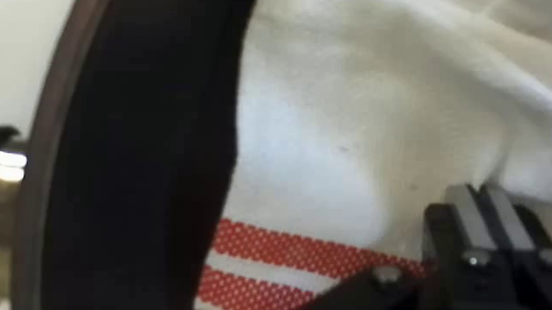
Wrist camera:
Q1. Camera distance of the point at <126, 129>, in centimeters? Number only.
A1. 15.3

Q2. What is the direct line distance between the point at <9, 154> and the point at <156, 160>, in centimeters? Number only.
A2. 3.3

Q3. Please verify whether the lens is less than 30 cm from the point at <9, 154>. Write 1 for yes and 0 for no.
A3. 1

